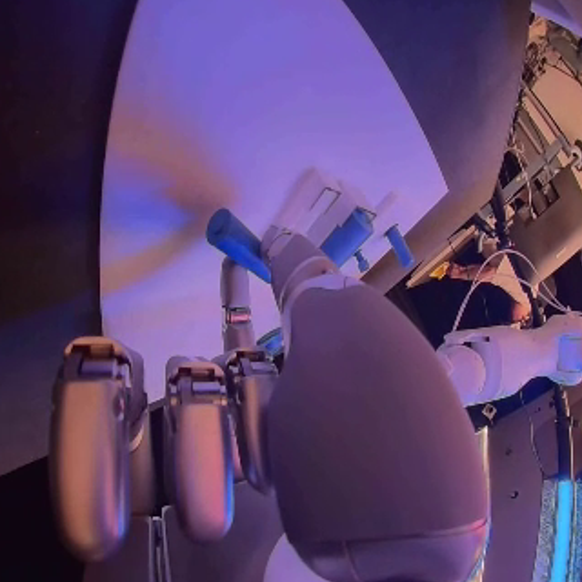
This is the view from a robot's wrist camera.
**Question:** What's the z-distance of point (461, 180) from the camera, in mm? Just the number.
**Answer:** 316

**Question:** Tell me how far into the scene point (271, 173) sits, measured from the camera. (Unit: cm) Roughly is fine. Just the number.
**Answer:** 13

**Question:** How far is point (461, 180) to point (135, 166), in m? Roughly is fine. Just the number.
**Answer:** 0.41

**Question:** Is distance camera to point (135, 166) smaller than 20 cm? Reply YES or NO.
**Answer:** YES

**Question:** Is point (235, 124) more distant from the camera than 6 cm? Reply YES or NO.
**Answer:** YES

